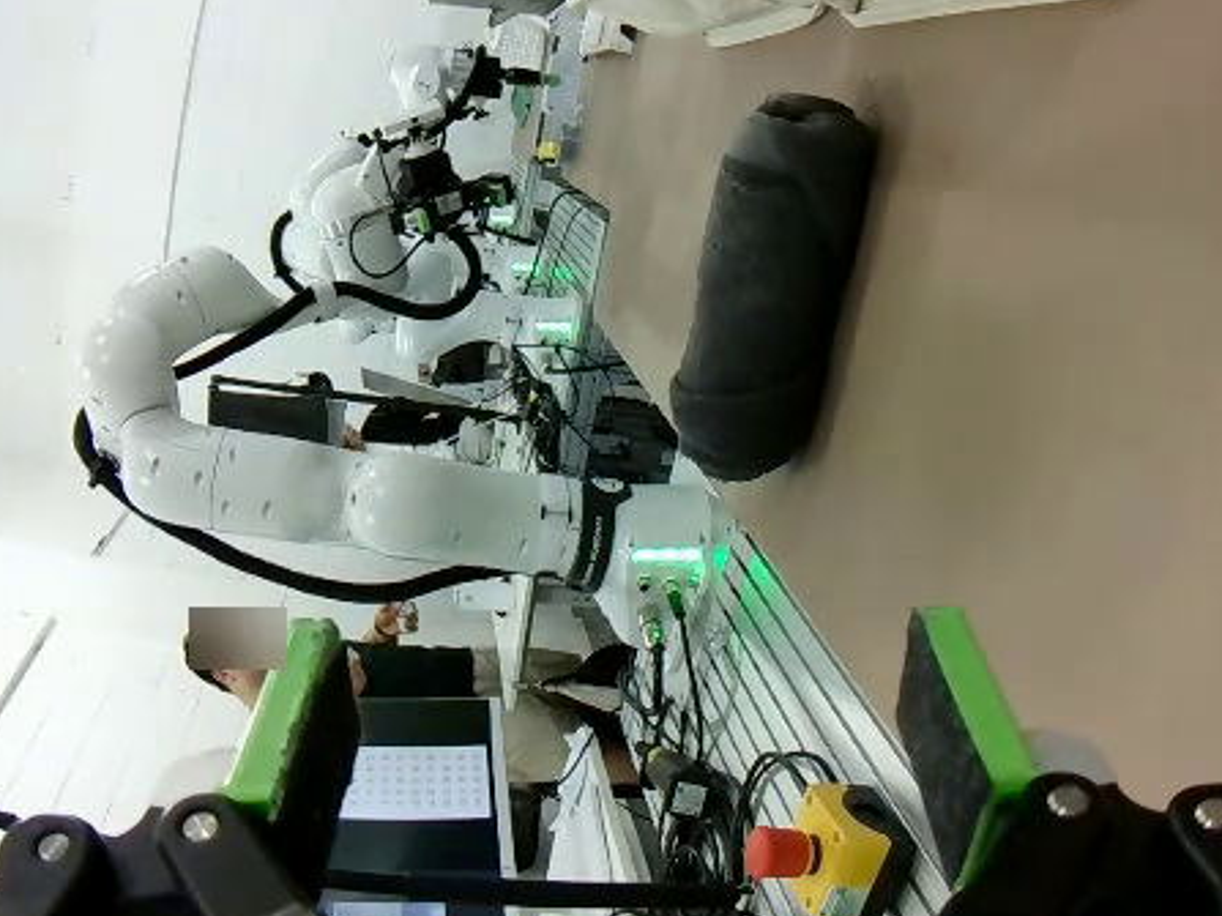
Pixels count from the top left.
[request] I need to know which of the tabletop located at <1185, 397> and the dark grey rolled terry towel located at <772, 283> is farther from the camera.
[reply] the dark grey rolled terry towel
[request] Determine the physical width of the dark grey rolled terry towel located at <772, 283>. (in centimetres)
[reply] 8.1 centimeters
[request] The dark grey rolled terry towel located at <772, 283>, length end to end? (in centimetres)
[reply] 21.4 centimeters
